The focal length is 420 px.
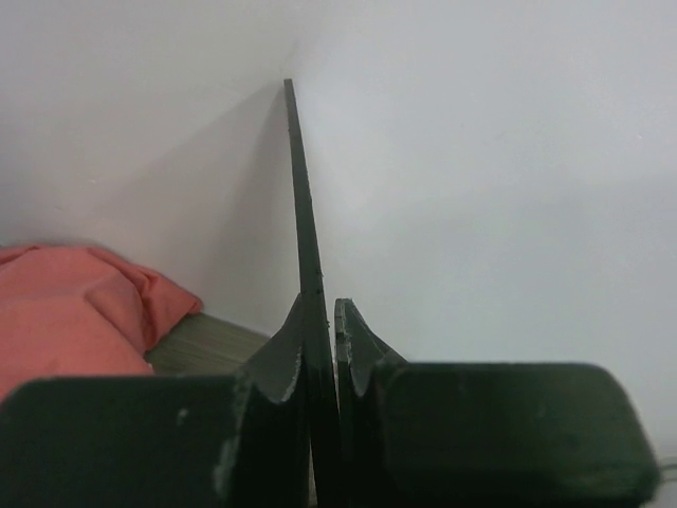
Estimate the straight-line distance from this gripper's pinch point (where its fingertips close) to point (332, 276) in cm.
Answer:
31.1

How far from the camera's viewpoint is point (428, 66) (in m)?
0.272

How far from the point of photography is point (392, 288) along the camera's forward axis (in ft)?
1.512

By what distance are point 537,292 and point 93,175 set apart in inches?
18.03

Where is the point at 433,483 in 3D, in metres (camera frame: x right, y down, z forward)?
(0.007, 0.016, 0.029)

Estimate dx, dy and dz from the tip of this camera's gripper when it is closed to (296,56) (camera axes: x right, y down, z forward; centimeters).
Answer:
(-2.6, -15.4, 13.1)

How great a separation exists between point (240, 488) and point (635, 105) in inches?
13.16

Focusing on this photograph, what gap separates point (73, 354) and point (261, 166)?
253 mm

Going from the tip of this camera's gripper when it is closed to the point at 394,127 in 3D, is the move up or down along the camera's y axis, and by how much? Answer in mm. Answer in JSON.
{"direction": "up", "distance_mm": 114}

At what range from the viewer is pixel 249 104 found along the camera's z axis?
0.313m

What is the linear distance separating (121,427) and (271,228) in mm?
390

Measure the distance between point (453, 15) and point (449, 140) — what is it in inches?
3.41

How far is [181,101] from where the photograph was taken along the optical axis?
31.9 cm

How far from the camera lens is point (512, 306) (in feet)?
1.485

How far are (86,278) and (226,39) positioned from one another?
29.7 cm

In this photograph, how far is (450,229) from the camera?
37.8 centimetres

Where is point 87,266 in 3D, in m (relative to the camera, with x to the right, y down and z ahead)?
(-0.271, 0.011, 0.442)

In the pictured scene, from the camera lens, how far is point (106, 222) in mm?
450

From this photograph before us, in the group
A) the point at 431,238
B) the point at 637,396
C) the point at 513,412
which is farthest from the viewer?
the point at 637,396

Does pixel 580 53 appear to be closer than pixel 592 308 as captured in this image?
Yes

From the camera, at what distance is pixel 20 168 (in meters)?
0.404

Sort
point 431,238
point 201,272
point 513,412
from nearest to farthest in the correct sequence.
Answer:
1. point 513,412
2. point 431,238
3. point 201,272

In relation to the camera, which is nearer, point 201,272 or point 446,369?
point 446,369

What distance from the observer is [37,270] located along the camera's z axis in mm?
423

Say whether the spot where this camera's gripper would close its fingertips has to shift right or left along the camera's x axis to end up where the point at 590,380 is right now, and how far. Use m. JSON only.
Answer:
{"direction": "right", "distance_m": 0.024}

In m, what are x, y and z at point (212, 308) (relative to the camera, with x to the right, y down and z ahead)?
(-0.170, 0.070, 0.553)
